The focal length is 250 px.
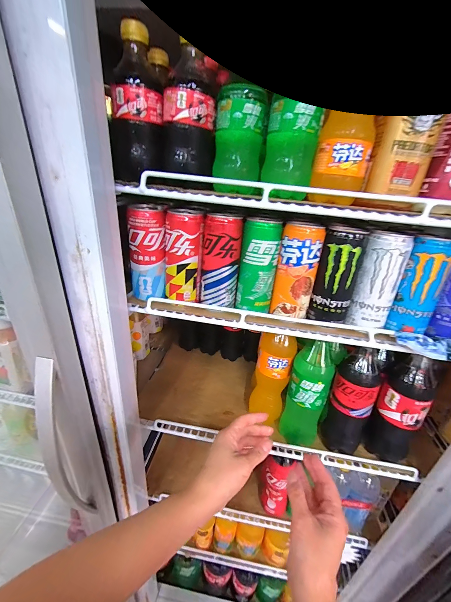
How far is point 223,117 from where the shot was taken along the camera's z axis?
29.9 centimetres

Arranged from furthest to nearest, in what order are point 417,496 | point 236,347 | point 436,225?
point 236,347, point 417,496, point 436,225

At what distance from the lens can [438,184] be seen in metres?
0.295

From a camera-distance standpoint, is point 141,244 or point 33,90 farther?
point 141,244

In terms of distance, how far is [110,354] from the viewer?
1.208ft

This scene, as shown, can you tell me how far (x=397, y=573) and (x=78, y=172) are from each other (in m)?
0.883

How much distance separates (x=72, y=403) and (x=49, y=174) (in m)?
0.320

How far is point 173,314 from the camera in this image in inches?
15.81

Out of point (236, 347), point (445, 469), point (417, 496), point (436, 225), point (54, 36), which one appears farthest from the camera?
point (236, 347)

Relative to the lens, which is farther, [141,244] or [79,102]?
[141,244]

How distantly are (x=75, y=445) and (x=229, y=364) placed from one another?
1.317 ft

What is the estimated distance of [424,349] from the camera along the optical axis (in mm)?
343

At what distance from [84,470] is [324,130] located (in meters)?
0.651

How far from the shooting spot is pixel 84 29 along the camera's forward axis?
0.231 m

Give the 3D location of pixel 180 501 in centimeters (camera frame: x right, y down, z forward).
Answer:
(-5.2, 23.1, 29.1)

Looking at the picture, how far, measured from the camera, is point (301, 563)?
10.74 inches

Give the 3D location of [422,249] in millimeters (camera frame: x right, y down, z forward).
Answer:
(259, -68, 333)

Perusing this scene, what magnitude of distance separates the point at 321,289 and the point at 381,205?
4.95 inches

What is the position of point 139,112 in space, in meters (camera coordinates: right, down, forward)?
(-0.102, -0.222, 0.297)

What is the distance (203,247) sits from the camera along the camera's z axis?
374 millimetres

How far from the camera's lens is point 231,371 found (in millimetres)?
695

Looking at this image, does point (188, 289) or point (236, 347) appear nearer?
point (188, 289)

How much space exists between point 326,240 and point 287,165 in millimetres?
113
